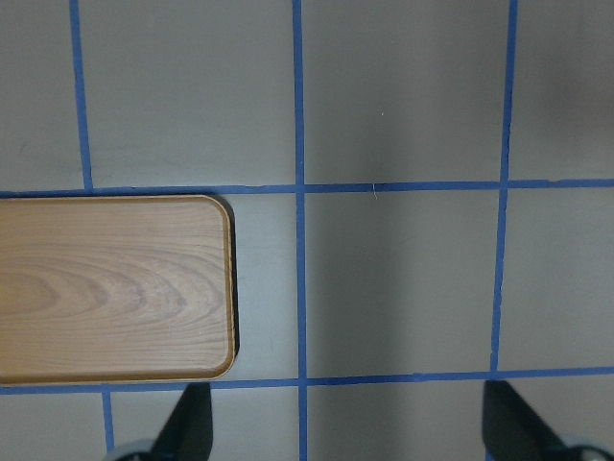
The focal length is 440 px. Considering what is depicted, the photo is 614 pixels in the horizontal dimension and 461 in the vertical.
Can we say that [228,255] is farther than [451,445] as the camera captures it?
No

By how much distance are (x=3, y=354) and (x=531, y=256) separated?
0.65 meters

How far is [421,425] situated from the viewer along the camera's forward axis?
0.57 meters

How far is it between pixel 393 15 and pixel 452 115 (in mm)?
130

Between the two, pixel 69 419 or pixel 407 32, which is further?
pixel 69 419

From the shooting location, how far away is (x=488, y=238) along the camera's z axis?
54.0 cm

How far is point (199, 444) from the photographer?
0.433ft

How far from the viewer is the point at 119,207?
51.4cm

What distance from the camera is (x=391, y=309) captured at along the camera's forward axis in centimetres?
54.8

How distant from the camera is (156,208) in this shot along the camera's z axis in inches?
20.31

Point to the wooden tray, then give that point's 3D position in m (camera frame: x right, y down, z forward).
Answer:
(105, 288), at (-0.245, 0.070, 0.526)

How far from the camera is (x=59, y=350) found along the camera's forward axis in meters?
0.54

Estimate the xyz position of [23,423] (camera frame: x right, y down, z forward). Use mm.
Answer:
(-358, 240, 548)

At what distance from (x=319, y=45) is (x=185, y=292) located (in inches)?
12.83

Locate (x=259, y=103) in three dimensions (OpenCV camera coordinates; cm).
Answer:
(-5.9, -14.4, 50.6)

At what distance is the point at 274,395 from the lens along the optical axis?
1.828 ft

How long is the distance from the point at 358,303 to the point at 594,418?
1.162 ft

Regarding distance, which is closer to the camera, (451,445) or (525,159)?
(525,159)
